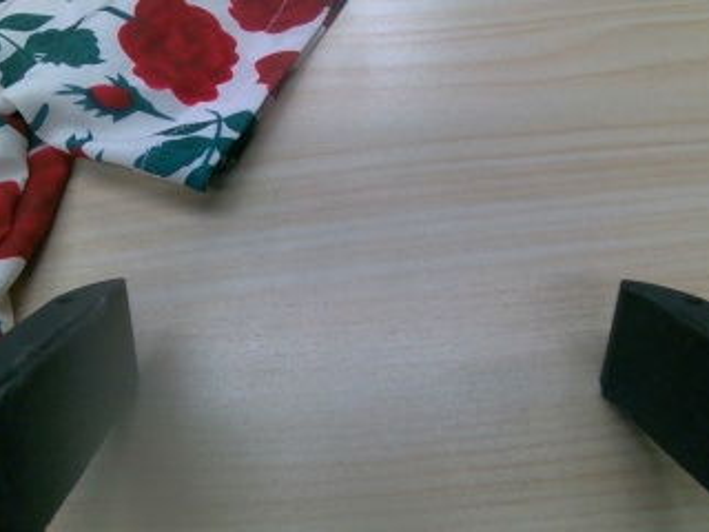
Which object, the point at column 222, row 193 or the point at column 266, row 45, has more distance to the camera?

the point at column 266, row 45

What's farther from the viewpoint: the point at column 304, row 309 or the point at column 87, row 402?

the point at column 304, row 309

How far away does the point at column 169, row 431 sit from the point where this was shot?

8.9cm

Please determine how far apart the point at column 304, row 309 and the point at column 169, row 431 are.

3.5cm

